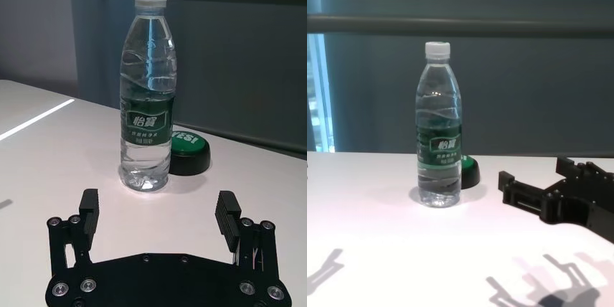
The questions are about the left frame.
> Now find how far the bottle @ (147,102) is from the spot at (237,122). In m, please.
0.764
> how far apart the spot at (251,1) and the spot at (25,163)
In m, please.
0.570
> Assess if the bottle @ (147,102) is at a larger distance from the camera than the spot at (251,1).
nope
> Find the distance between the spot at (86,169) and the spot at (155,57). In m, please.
0.196
